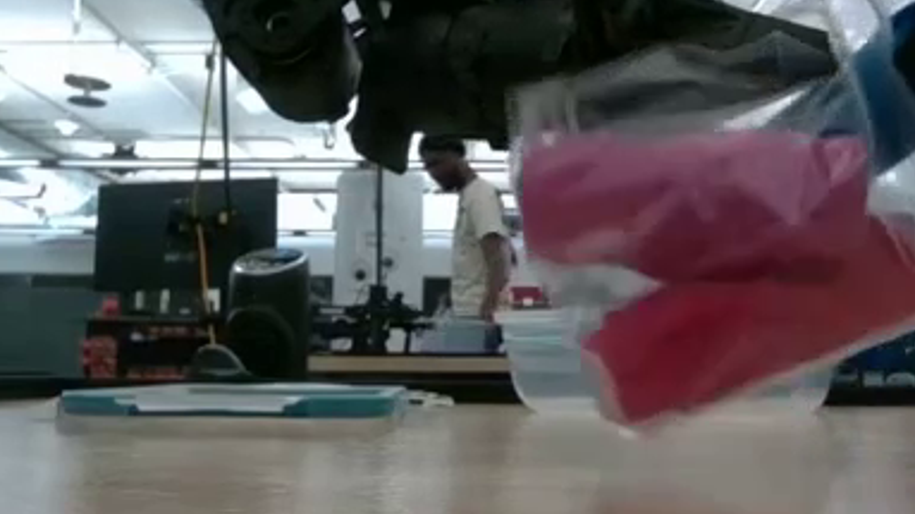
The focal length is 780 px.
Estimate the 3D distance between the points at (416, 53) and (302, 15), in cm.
5.2
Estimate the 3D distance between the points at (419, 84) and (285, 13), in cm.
6.6
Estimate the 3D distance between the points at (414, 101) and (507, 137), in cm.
4.6
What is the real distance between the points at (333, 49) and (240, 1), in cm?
4.4
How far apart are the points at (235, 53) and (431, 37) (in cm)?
8.8
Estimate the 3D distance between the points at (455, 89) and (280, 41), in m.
0.079
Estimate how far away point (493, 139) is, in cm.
35.1
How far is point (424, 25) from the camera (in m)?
0.350
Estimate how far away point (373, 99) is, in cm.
36.9
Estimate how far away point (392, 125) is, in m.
0.379
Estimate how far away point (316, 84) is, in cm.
36.3
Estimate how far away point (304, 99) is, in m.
0.373
